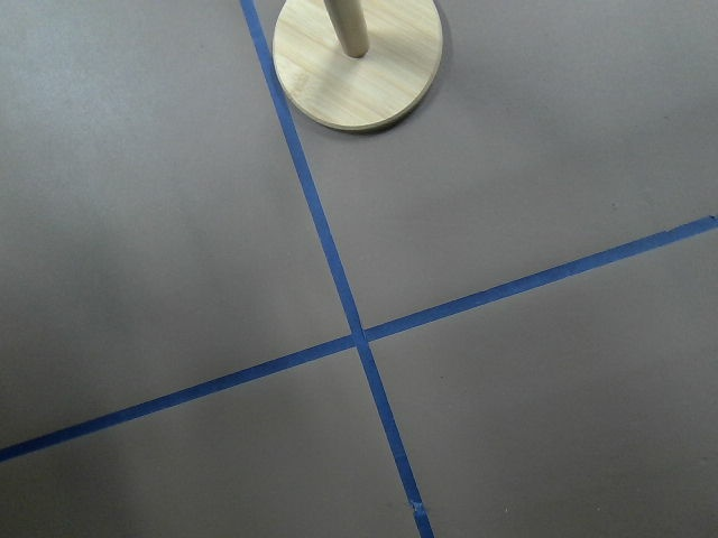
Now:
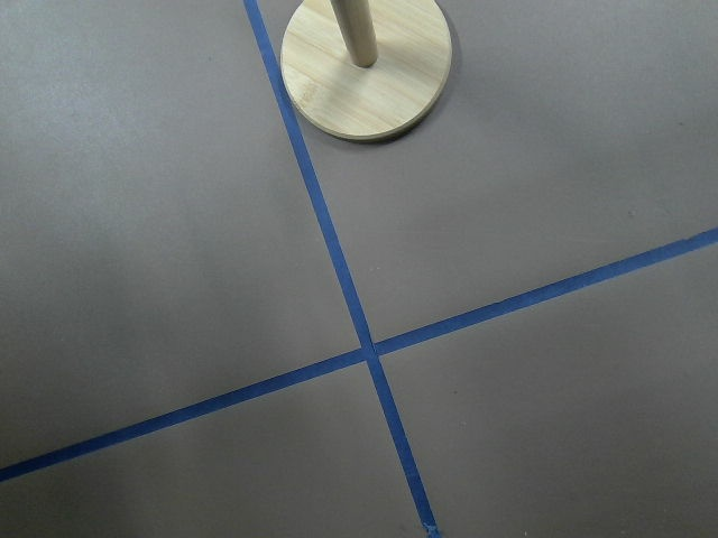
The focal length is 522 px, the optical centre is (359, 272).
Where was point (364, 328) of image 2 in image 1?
[354, 315]
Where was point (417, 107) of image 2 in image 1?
[408, 98]
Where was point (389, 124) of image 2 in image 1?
[380, 115]
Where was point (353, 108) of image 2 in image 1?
[345, 98]
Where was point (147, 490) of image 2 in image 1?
[145, 469]
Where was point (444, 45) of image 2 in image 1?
[435, 36]
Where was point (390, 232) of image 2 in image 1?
[381, 222]
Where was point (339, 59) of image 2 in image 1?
[331, 49]
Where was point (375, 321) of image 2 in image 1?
[365, 308]
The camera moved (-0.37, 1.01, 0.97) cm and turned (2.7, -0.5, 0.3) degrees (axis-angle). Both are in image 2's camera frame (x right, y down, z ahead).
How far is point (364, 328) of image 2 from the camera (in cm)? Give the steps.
Same point in image 1: (354, 315)
Lens distortion: small
With the camera's turn undone = (354, 315) rotated by (-2.7, 0.5, -0.3) degrees = (359, 340)
Disparity in y = 340 - 328 = 12 px
Pixels from centre = 340 - 272 = 68 px
Depth = (focal length * move down - pixels from centre * move ahead) / disparity = (522 * 1.01 - 68 * 0.97) / 12 = (527.22 - 65.96) / 12 = 461.26 / 12 = 38.4 cm
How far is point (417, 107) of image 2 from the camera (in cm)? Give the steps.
Same point in image 1: (408, 98)
Lens distortion: small
With the camera's turn undone = (408, 98) rotated by (-2.7, 0.5, -0.3) degrees = (411, 125)
Disparity in y = 125 - 107 = 18 px
Pixels from centre = 125 - 272 = -147 px
Depth = (focal length * move down - pixels from centre * move ahead) / disparity = (522 * 1.01 - (-147) * 0.97) / 18 = (527.22 - (-142.59)) / 18 = 669.81 / 18 = 37.2 cm
